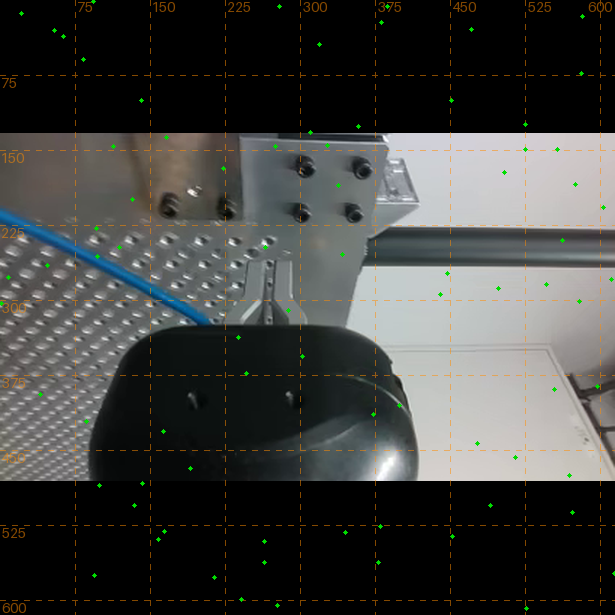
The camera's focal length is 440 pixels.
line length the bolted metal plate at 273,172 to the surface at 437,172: 96 cm
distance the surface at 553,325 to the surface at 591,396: 43 cm
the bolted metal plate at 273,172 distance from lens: 23 cm
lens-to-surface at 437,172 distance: 109 cm
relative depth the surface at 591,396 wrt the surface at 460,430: 35 cm
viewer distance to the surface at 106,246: 27 cm
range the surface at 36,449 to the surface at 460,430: 122 cm
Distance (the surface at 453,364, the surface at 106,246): 147 cm
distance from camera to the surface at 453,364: 155 cm
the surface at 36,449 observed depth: 48 cm
